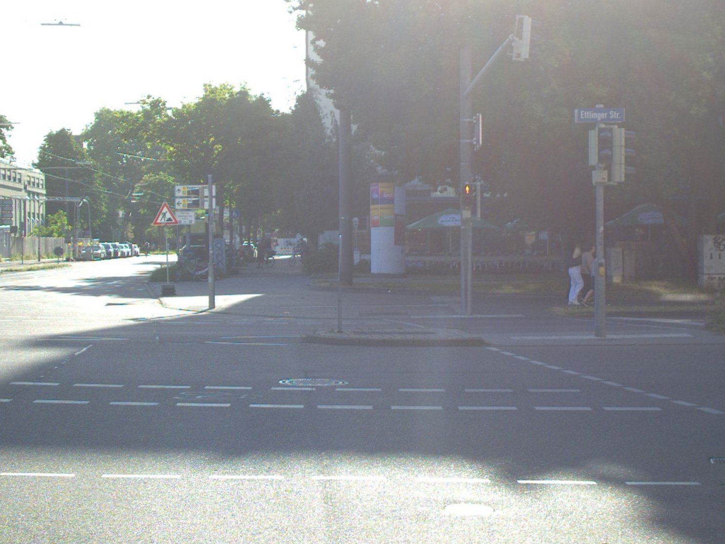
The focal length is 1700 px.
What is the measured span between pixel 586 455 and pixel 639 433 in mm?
1577

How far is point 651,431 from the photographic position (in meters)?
14.9

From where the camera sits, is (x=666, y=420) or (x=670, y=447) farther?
(x=666, y=420)

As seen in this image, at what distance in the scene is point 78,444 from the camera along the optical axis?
1326 centimetres

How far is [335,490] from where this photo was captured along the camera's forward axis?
36.2 ft

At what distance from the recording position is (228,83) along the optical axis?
79845 millimetres

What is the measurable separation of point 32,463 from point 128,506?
210 centimetres

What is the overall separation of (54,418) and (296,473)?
390cm

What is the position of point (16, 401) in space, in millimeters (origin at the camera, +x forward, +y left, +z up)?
(16423, 3367, -1251)

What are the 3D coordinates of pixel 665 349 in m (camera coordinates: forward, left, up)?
(23.56, -4.19, -1.07)

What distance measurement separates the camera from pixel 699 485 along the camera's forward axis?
1159 centimetres

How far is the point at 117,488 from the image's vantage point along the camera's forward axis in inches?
429

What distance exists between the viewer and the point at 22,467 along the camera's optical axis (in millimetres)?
11832

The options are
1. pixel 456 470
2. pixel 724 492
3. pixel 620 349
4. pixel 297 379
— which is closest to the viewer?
pixel 724 492

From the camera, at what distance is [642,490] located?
11.4 m

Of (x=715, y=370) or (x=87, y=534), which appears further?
(x=715, y=370)

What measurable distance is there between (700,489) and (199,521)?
3647mm

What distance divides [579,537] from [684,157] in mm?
35078

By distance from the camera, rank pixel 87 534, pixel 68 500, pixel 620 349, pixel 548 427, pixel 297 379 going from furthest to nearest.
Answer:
pixel 620 349 > pixel 297 379 > pixel 548 427 > pixel 68 500 > pixel 87 534

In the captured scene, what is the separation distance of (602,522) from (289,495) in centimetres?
208

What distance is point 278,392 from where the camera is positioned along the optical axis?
1797 centimetres

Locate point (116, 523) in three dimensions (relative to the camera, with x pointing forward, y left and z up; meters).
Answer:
(9.51, 1.38, -1.40)
